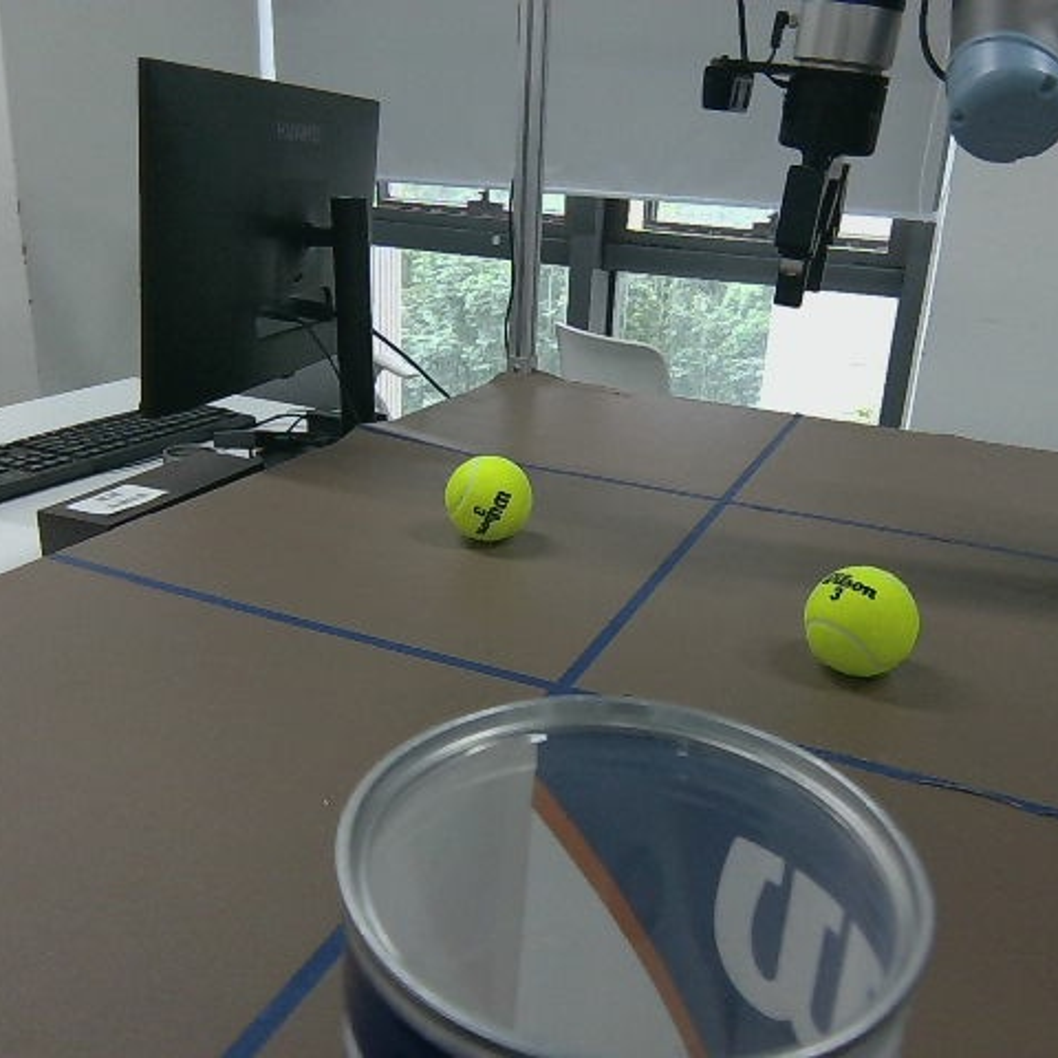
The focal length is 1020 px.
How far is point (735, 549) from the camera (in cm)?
83.6
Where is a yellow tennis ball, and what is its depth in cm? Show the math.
Location: (860, 611)
Edge pixels: (805, 621), (918, 621)
Size in the image = 918 − 805 = 113 px
Actual size ≈ 6.7 cm
Distance from the camera = focal length × actual size ÷ size in the image = 1020 × 6.7 ÷ 113 = 60.5 cm
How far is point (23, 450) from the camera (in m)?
1.198
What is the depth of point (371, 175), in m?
1.324
